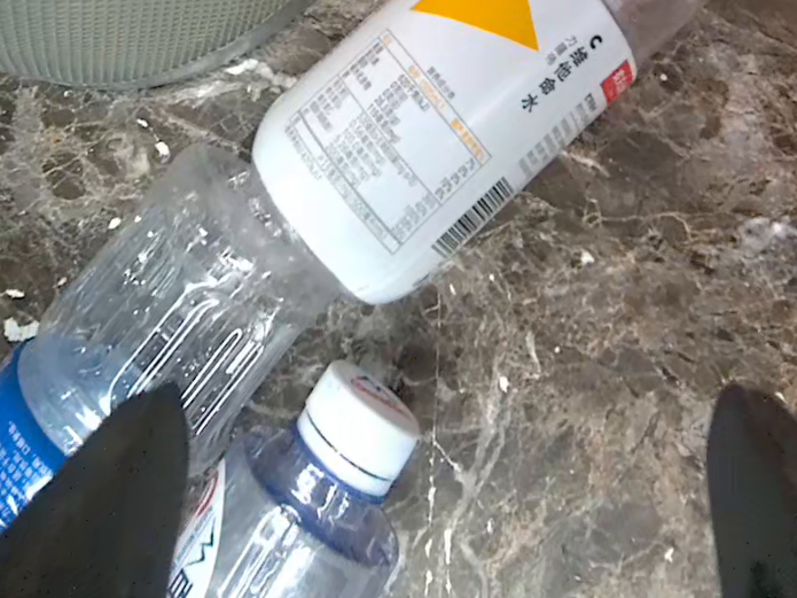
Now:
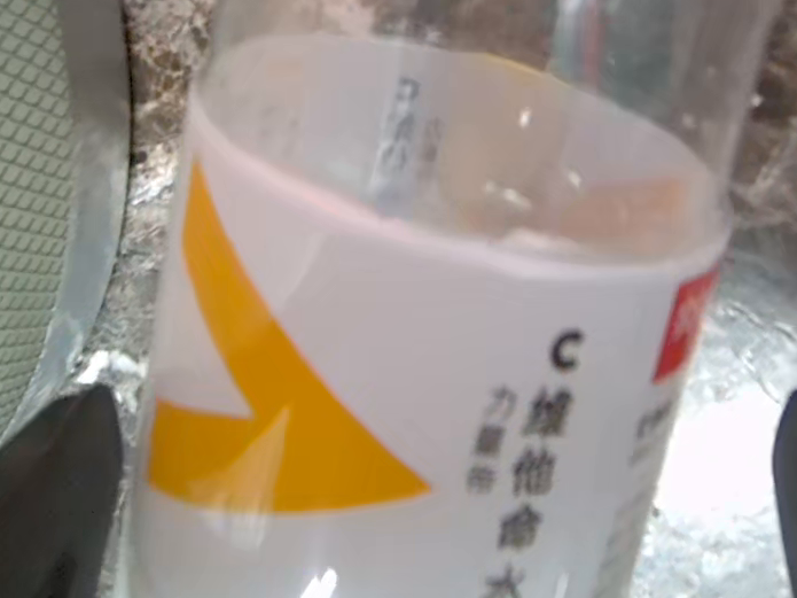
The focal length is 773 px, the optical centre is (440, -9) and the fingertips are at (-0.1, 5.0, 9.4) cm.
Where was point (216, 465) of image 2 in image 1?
[459, 7]
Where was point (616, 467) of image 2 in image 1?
[587, 88]
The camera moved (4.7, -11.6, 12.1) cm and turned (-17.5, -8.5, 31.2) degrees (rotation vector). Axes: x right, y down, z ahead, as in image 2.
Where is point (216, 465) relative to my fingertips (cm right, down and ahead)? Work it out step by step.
Match in image 1: (459, 7)
Lens distortion: small
With the camera's turn undone = (459, 7) rotated by (17.5, 8.5, -31.2) degrees = (514, -270)
Parallax in y = -270 - 465 = -735 px
Pixels from centre = -270 - (-9) = -261 px
Depth = (focal length * move down - pixels from centre * move ahead) / parallax = (773 * (-11.6) - (-261) * 12.1) / (-735) = (-8966.8 - (-3158.1)) / (-735) = -5808.7 / (-735) = 7.9 cm
Right of the camera: about -2.3 cm
Down from the camera: about 4.5 cm
Offset = (right, down, depth) - fingertips = (-2.3, 4.5, 7.9) - (-0.1, 5.0, 9.4) = (-2.2, -0.5, -1.5) cm
Between the fingers? maybe
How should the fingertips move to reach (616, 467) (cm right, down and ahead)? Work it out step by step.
Match in image 1: (587, 88)
Lens distortion: small
With the camera's turn undone = (587, 88) rotated by (17.5, 8.5, -31.2) degrees = (676, -269)
Parallax in y = -269 - 467 = -736 px
Pixels from centre = -269 - (-9) = -260 px
Depth = (focal length * move down - pixels from centre * move ahead) / parallax = (773 * (-11.6) - (-260) * 12.1) / (-736) = (-8966.8 - (-3146)) / (-736) = -5820.8 / (-736) = 7.9 cm
Right of the camera: about 1.8 cm
Down from the camera: about 4.6 cm
Offset = (right, down, depth) - fingertips = (1.8, 4.6, 7.9) - (-0.1, 5.0, 9.4) = (1.9, -0.4, -1.5) cm
Between the fingers? maybe
